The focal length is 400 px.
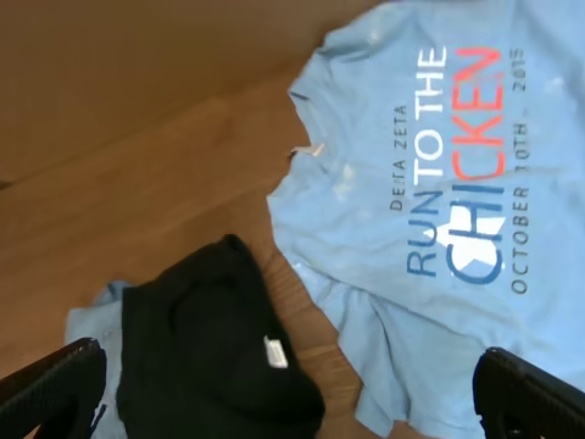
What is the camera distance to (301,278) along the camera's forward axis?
0.483m

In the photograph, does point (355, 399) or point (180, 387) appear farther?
point (355, 399)

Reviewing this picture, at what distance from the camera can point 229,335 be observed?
15.41 inches

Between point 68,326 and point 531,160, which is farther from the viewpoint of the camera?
point 68,326

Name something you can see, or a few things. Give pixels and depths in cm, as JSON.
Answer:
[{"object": "black garment", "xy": [212, 342], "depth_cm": 39.1}, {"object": "shirt", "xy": [511, 160], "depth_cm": 45.6}]

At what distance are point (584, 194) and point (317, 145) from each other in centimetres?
30.9

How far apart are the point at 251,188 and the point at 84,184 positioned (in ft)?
0.906

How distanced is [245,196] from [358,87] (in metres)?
0.212

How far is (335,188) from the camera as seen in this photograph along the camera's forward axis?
1.647ft

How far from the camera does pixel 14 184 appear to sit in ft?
2.115

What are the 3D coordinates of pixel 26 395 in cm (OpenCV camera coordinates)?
(-4.6, 3.0, 6.8)

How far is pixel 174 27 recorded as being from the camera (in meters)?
0.449

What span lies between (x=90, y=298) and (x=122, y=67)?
1.025 feet

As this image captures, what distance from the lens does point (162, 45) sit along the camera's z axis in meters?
0.469

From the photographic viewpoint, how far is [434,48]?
519 mm

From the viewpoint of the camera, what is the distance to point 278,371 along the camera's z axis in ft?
1.259

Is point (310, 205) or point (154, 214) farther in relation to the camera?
point (154, 214)

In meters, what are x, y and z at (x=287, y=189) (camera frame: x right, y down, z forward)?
(-0.007, -0.039, 0.518)
